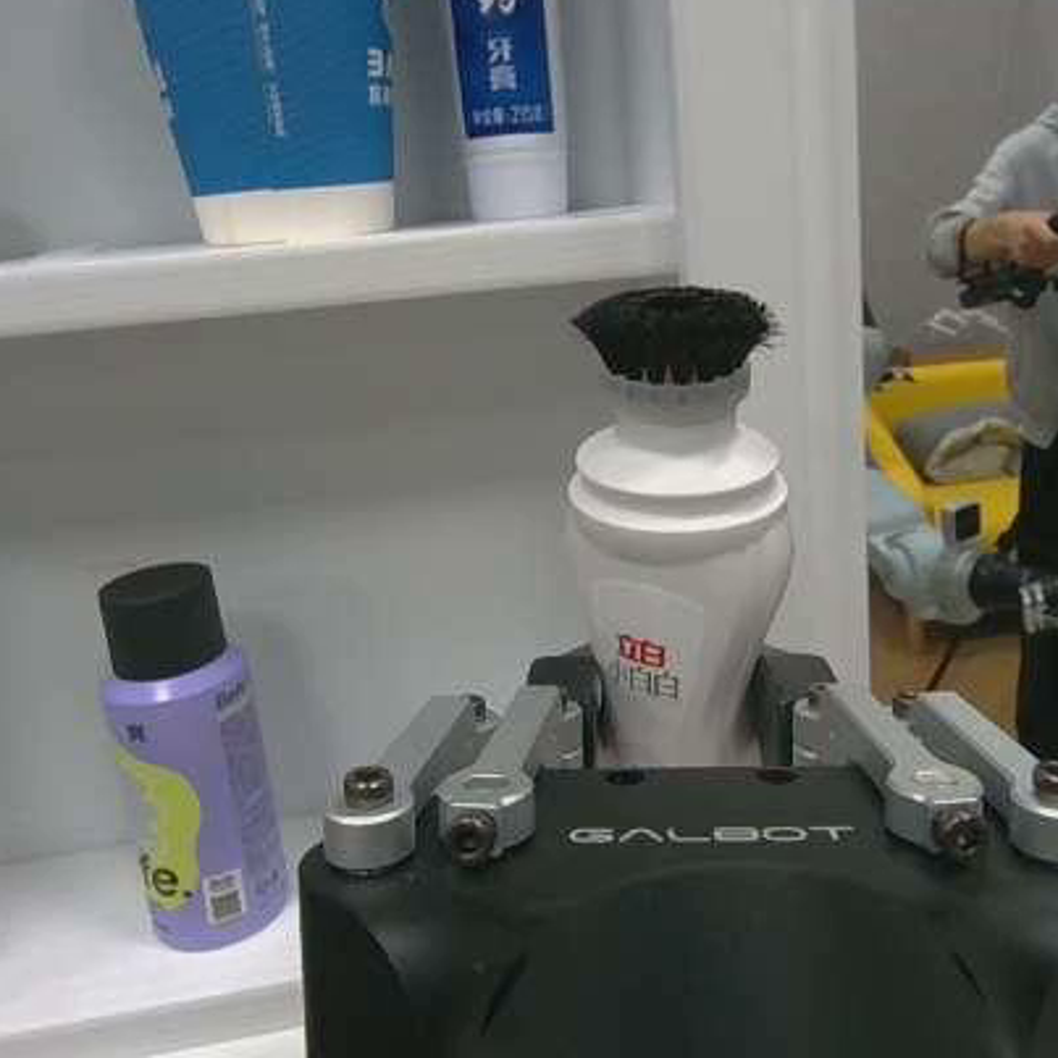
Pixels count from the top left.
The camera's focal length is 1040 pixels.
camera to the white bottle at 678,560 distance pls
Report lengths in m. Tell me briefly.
0.176 meters or so.
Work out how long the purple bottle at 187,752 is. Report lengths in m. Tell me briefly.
It's about 0.124 meters long.
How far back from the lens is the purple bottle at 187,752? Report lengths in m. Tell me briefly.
The camera is 0.313 meters from the purple bottle at 187,752.
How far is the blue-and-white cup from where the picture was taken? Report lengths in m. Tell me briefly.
The blue-and-white cup sits about 0.257 meters away.
